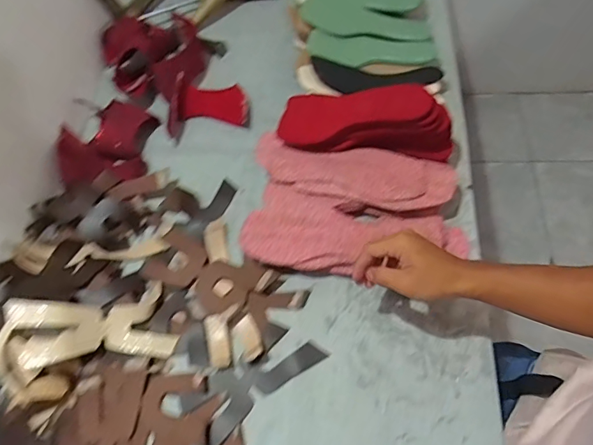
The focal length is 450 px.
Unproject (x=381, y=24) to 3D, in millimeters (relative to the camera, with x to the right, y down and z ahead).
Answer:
(163, -378, 843)

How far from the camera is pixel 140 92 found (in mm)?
860

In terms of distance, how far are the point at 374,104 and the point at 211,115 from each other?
0.339 m

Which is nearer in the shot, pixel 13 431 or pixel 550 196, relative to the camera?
pixel 13 431

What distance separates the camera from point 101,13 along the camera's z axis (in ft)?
3.041

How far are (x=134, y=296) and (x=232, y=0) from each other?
2.093 ft

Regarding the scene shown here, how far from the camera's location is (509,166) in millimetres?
1555

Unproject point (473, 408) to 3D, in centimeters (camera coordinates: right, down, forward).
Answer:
(22.8, 23.7, 57.5)

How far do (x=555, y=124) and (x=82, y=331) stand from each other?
1.688 metres

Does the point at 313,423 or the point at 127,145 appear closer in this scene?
the point at 313,423

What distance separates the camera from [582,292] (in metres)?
0.430

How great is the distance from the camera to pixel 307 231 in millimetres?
658

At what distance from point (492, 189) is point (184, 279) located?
1.184 metres

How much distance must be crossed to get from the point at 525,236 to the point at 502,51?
659 millimetres

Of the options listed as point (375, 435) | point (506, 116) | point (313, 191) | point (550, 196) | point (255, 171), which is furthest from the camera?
point (506, 116)

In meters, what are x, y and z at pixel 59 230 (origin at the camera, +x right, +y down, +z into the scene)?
(-0.375, 0.012, 0.760)

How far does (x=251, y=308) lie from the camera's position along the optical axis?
684mm

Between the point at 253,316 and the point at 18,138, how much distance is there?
0.443 m

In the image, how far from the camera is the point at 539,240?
142.2 centimetres

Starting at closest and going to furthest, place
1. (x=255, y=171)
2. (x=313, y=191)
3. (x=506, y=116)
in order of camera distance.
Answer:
(x=313, y=191)
(x=255, y=171)
(x=506, y=116)

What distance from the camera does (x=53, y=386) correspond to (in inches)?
24.80

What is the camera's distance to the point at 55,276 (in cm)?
68.4
